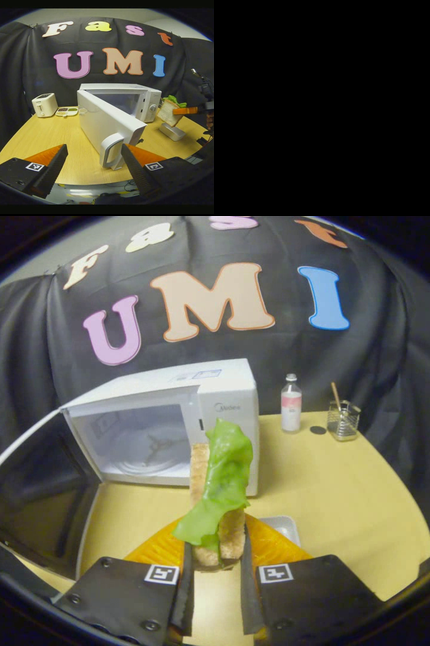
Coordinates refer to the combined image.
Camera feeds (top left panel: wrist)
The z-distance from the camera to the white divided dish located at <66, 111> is 70.4 centimetres.
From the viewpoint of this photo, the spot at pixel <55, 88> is 74.2 centimetres away.
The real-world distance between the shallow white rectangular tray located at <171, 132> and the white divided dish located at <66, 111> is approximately 67.9 centimetres.
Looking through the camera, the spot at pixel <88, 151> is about 35.3 centimetres away.
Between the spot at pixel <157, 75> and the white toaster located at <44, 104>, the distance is 99.2 centimetres.
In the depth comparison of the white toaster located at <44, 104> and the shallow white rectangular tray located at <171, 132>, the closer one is the shallow white rectangular tray.
